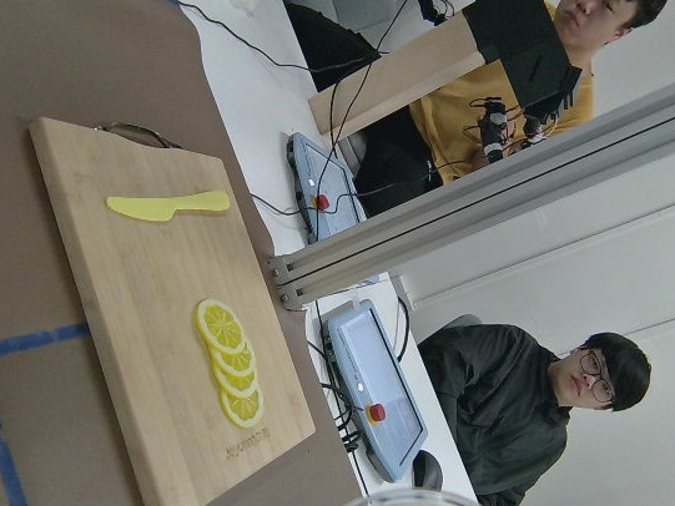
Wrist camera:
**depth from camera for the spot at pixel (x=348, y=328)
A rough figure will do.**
1023mm

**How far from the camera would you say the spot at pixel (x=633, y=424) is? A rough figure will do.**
2323mm

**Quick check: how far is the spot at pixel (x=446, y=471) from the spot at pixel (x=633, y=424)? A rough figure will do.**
1498mm

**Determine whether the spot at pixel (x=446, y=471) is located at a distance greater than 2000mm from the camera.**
no

